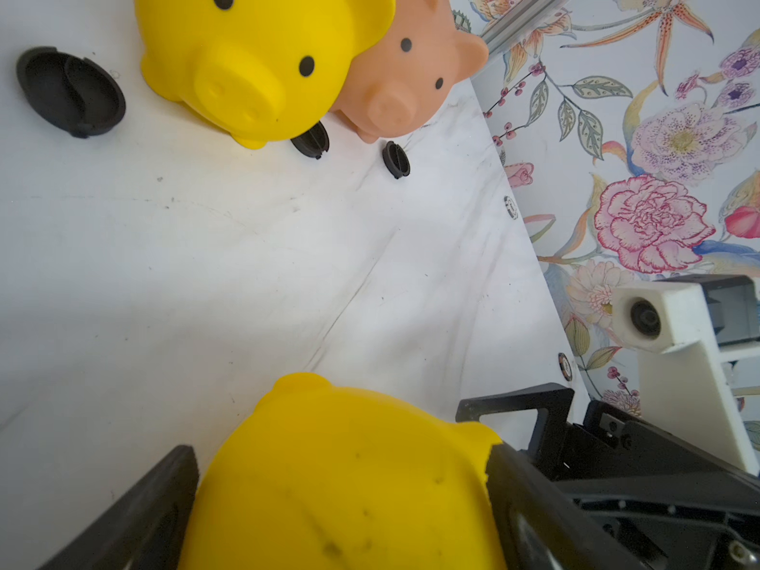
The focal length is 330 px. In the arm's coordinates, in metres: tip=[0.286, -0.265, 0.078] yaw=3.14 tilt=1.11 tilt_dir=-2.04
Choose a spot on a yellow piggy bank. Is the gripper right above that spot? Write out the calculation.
Yellow piggy bank: at (252, 61)
Spot straight below the gripper: (343, 465)
Error right in the picture: about -0.045 m
Error up in the picture: about 0.132 m
Picture right, in the arm's axes = (cos(yaw), sin(yaw)) = (cos(3.14), sin(3.14)) = (-1.000, 0.002)
Picture up, in the arm's axes = (-sin(yaw), cos(yaw)) = (-0.002, -1.000)
Move = error right * picture right + error up * picture up = -0.045 * (-1.000, 0.002) + 0.132 * (-0.002, -1.000) = (0.045, -0.132) m
New position = tip + move = (0.286, -0.265) + (0.045, -0.132) = (0.331, -0.397) m
Length of the move = sqrt(0.045^2 + (-0.132)^2) = 0.139 m
Lined up (within 0.02 m)? 0.139 >= 0.02, so no
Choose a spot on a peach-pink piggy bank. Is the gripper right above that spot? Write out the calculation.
Peach-pink piggy bank: at (400, 81)
Spot straight below the gripper: (343, 465)
Error right in the picture: about 0.051 m
Error up in the picture: about 0.212 m
Picture right, in the arm's axes = (cos(yaw), sin(yaw)) = (cos(3.14), sin(3.14)) = (-1.000, 0.002)
Picture up, in the arm's axes = (-sin(yaw), cos(yaw)) = (-0.002, -1.000)
Move = error right * picture right + error up * picture up = 0.051 * (-1.000, 0.002) + 0.212 * (-0.002, -1.000) = (-0.051, -0.212) m
New position = tip + move = (0.286, -0.265) + (-0.051, -0.212) = (0.235, -0.477) m
Length of the move = sqrt((-0.051)^2 + (-0.212)^2) = 0.218 m
Lined up (within 0.02 m)? 0.218 >= 0.02, so no
